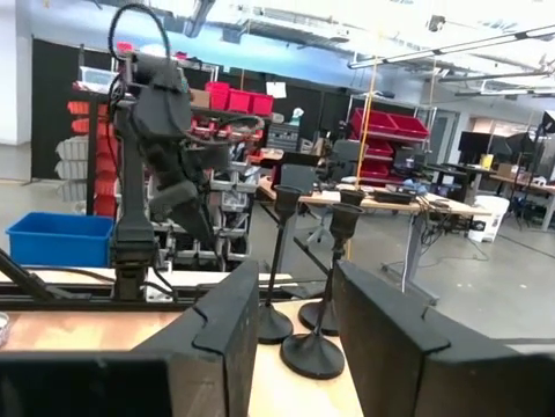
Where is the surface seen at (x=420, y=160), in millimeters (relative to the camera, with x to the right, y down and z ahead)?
(2013, -680, 5404)

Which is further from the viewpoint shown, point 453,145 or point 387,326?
point 453,145

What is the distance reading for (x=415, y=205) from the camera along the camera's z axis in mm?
2729

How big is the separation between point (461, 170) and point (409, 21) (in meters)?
2.111

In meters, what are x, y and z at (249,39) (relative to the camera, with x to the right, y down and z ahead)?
(-0.432, -2.516, 5.568)

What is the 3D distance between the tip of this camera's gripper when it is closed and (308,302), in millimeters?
406

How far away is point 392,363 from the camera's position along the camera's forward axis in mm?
69

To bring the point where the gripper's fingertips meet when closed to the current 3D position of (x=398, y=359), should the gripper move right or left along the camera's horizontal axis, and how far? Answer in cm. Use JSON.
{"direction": "right", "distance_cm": 1.7}

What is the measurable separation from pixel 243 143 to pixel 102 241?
3.402 ft

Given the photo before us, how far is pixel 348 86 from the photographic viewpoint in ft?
19.103

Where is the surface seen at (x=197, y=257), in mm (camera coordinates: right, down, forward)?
(-523, 318, 2390)

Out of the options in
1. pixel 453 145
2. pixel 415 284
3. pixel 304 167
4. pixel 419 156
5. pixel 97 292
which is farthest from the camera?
pixel 453 145

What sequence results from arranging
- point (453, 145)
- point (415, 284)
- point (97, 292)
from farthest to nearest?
point (453, 145) > point (415, 284) > point (97, 292)

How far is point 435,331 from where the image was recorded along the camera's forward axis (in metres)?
0.065

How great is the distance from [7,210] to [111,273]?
3.311 metres

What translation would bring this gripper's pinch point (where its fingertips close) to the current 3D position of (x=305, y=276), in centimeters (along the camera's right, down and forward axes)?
(22.6, 54.6, 302.9)

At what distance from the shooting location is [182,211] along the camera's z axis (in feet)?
1.645

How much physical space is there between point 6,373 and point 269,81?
5651 millimetres

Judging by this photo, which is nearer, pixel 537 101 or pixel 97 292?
pixel 97 292

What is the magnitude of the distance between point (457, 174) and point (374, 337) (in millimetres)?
5745

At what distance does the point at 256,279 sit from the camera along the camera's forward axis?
0.092m

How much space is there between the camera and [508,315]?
119.52 inches

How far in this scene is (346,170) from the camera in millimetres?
3465

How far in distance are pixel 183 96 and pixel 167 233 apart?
1.989 metres

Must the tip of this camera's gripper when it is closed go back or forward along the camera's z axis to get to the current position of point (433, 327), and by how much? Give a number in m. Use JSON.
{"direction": "back", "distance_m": 0.043}

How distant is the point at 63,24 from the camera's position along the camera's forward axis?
16.155 ft

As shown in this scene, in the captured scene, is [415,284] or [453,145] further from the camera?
[453,145]
